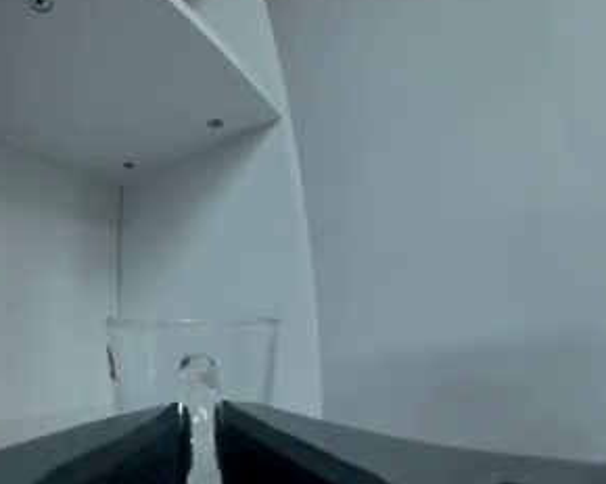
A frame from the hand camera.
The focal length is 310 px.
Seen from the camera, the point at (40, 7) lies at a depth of 12.3 cm.
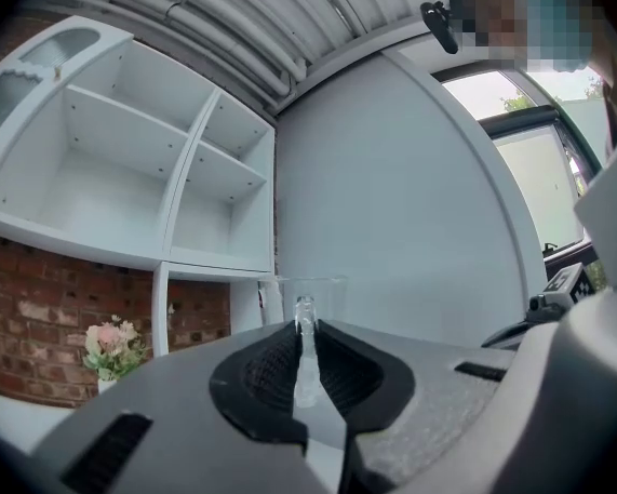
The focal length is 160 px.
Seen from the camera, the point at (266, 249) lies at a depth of 48.8 cm.
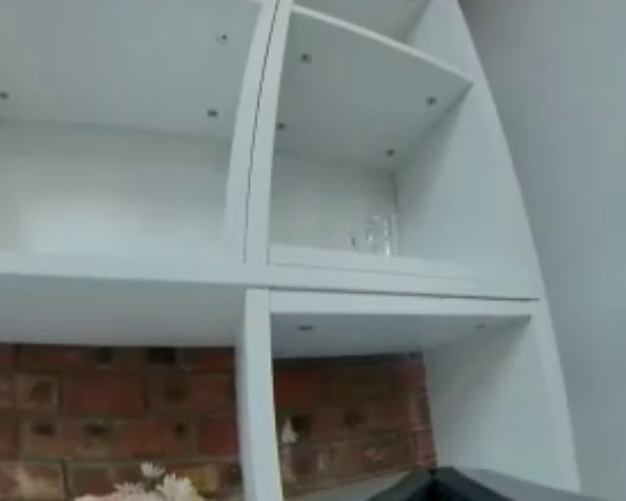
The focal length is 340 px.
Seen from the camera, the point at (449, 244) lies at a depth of 45.0 cm.
